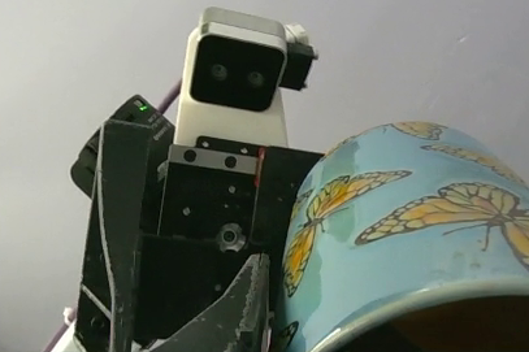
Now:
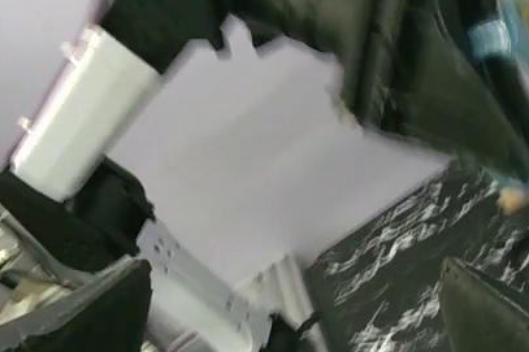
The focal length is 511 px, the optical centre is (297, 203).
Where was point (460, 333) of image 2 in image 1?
on the gripper
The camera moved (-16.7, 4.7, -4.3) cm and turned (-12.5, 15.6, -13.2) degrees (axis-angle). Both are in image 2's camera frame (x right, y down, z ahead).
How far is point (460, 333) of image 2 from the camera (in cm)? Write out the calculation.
In image 1: it moves with the camera, so can't triangulate
Estimated depth ~ 13.0 cm
